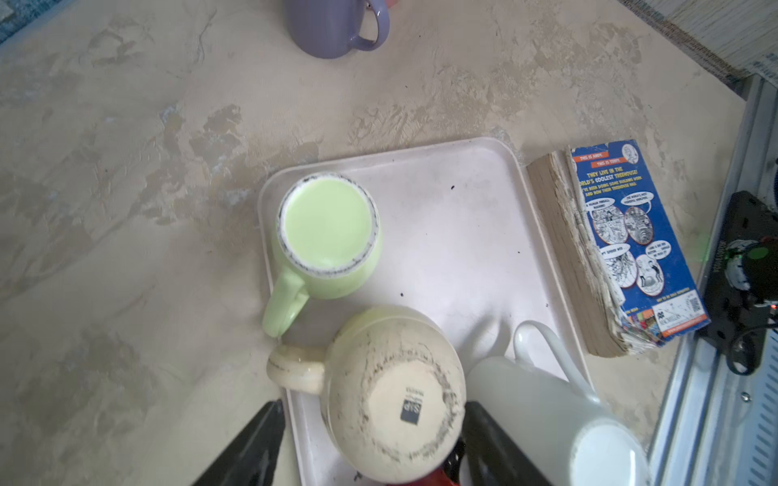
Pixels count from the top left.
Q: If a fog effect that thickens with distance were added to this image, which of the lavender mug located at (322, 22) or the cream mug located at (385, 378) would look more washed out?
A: The lavender mug
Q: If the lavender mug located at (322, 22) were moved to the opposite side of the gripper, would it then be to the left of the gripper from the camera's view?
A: No
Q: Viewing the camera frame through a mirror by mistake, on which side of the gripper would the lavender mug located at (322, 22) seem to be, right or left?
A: Right
